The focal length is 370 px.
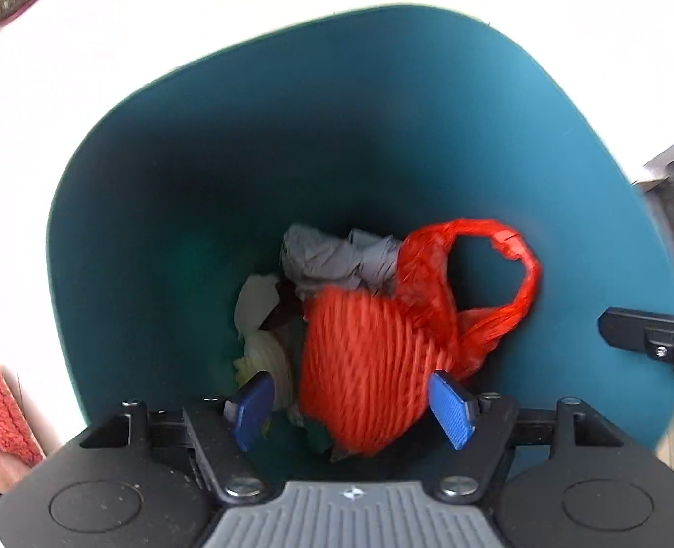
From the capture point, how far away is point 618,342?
124 millimetres

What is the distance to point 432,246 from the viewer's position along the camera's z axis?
23.8 cm

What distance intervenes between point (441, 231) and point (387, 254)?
0.180ft

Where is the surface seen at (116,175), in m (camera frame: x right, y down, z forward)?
(-0.101, -0.046, 0.141)

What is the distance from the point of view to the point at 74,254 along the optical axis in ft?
0.380

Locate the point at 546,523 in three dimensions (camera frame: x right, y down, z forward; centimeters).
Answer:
(3.4, 4.1, 4.2)

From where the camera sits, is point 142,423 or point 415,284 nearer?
point 142,423

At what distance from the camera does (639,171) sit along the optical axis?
0.337 m

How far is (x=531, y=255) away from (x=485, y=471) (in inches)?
6.25

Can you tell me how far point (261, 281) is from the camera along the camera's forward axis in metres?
0.313

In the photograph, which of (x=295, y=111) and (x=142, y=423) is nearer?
(x=142, y=423)

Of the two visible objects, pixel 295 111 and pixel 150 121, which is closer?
pixel 150 121

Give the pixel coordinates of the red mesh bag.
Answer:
(370,356)

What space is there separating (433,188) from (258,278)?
16.3cm

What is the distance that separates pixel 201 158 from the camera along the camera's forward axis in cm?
18.3

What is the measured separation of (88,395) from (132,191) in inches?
3.96

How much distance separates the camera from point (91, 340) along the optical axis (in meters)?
0.113

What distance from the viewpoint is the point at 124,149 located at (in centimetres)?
13.9
